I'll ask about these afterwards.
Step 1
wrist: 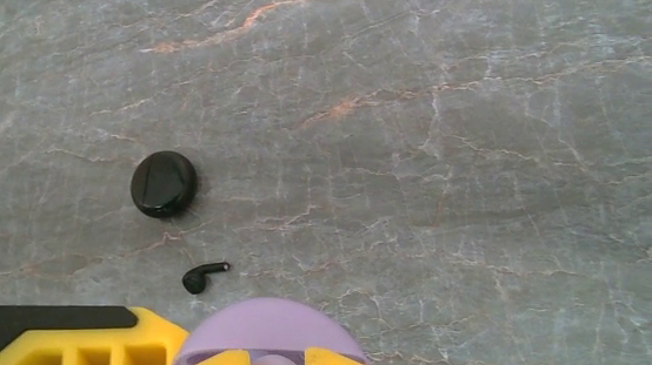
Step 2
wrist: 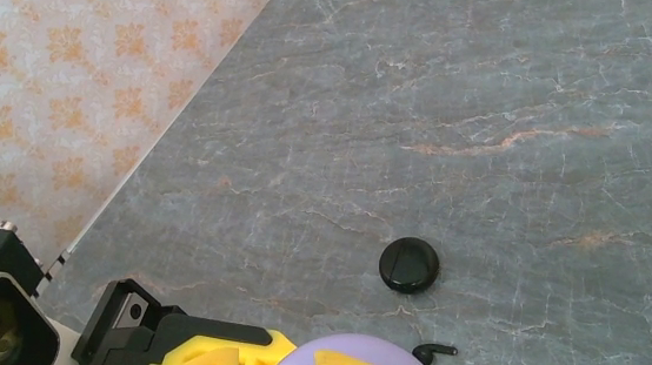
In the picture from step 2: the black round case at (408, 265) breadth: 47 millimetres.
